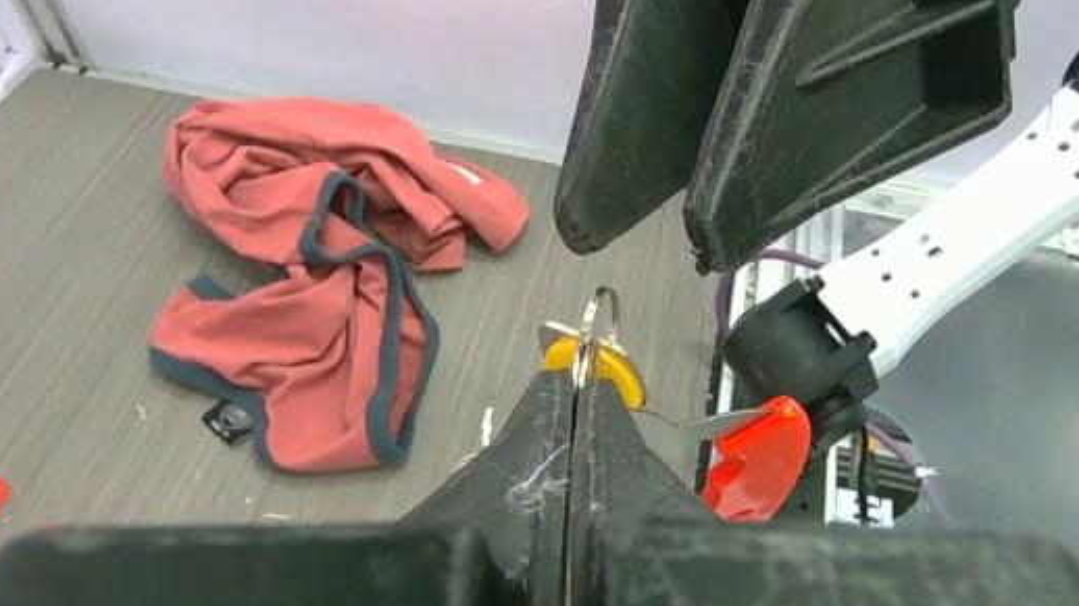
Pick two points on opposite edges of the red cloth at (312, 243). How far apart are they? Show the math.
Actual span ≈ 26.5 cm
Opposite edges: (232, 400), (383, 108)
Span in pixels = √((383 - 232)² + (400 - 108)²) = 329 px
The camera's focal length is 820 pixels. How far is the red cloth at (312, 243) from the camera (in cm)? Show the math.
Depth = focal length × actual span / span in pixels = 820 × 26.5 / 329 = 66.0 cm
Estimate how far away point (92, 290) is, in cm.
63.8
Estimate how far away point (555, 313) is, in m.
0.647
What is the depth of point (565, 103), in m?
0.769
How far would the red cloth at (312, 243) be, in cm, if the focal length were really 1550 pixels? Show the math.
Depth = focal length × actual span / span in pixels = 1550 × 26.5 / 329 = 124.8 cm
